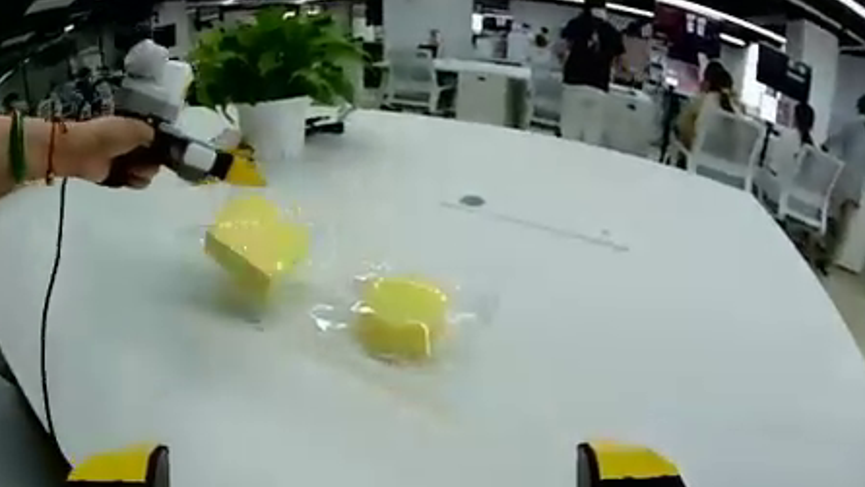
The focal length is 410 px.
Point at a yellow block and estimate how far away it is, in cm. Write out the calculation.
Position in the image: (402, 315)
Opposite edges: (359, 312), (445, 323)
Apparent size = √((445 − 359)² + (323 − 312)²) = 87 px
Physical size ≈ 7.3 cm
Depth = focal length × physical size ÷ apparent size = 410 × 7.3 ÷ 87 = 34.4 cm
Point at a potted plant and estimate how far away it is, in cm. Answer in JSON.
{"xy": [274, 64], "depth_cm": 65.4}
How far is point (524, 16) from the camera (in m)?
4.897
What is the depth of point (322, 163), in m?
0.794
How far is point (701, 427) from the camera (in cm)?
24.4
